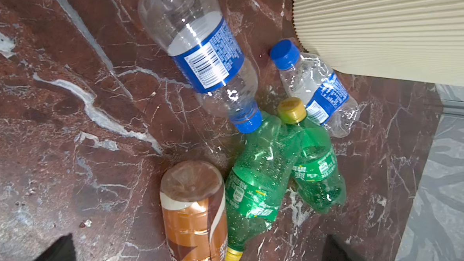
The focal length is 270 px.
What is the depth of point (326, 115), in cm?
34.5
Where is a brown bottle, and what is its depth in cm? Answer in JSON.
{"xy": [193, 197], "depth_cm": 22.2}
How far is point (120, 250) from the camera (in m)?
0.25
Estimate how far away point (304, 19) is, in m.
0.34
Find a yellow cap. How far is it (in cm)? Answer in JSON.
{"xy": [292, 112], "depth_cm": 30.5}
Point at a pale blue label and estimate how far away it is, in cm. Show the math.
Position in the image: (211, 63)
Endpoints: (187, 79), (236, 41)
Size in pixels = √((236 - 187)² + (79 - 41)²) = 62 px
Real size ≈ 5.2 cm
Distance from the camera = focal length · real size / size in pixels = 270 · 5.2 / 62 = 22.6 cm
